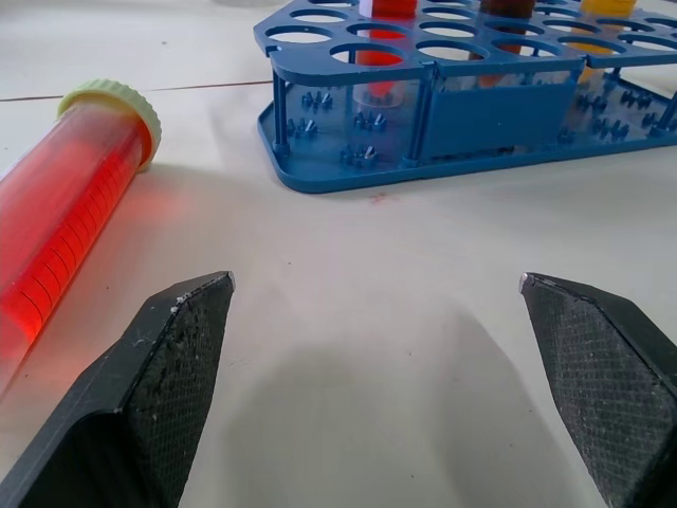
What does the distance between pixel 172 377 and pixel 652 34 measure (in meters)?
0.261

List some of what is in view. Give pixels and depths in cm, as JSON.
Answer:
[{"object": "red tube", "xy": [67, 227], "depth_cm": 11.3}]

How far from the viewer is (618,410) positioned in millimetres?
66

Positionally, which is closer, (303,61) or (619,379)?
(619,379)

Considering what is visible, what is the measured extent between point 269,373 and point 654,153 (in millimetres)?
218

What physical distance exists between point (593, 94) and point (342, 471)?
0.264 metres

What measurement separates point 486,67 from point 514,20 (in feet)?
0.275

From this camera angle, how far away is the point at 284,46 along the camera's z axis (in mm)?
162

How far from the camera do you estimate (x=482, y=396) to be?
0.102 m

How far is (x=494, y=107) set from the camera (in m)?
0.165

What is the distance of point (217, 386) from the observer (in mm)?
99

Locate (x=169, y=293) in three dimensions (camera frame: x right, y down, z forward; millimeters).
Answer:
(-31, 7, 79)

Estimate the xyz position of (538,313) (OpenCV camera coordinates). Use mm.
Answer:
(45, 13, 94)

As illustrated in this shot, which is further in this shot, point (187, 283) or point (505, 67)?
point (505, 67)

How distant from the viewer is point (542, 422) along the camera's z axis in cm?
9.7

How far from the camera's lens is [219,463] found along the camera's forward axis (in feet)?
0.280

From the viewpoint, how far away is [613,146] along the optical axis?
20.1 cm

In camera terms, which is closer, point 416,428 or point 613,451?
point 613,451
